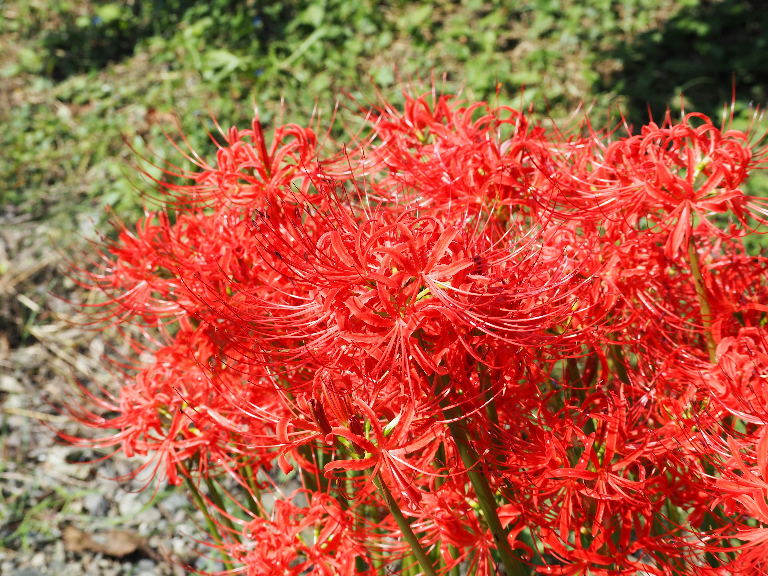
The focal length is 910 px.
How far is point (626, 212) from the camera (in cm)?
68.9
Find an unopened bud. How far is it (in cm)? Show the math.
Position in the image: (319, 416)
Edges: (311, 398), (327, 435)
Apparent span = √((327 − 311)² + (435 − 398)²) = 40 px
Real span ≈ 2.4 cm
Distance from the camera = focal length × real span / apparent span = 910 × 2.4 / 40 = 54.6 cm
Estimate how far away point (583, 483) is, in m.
0.63
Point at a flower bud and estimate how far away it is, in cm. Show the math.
Position in the image: (334, 399)
Edges: (322, 375), (345, 425)
Apparent span = √((345 − 322)² + (425 − 375)²) = 55 px
Real span ≈ 3.4 cm
Distance from the camera = focal length × real span / apparent span = 910 × 3.4 / 55 = 56.3 cm
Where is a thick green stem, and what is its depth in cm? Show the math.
Position in the image: (702, 301)
Edges: (691, 238), (714, 362)
Apparent span = √((714 − 691)² + (362 − 238)²) = 126 px
Real span ≈ 9.5 cm
Distance from the camera = focal length × real span / apparent span = 910 × 9.5 / 126 = 68.6 cm
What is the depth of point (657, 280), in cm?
70.8
